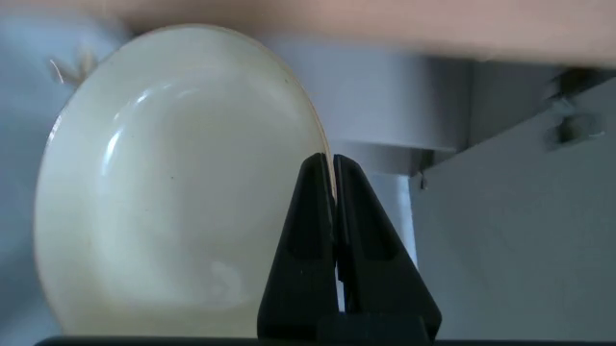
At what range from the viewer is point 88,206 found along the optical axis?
17.3 cm

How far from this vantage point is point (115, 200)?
0.178 metres
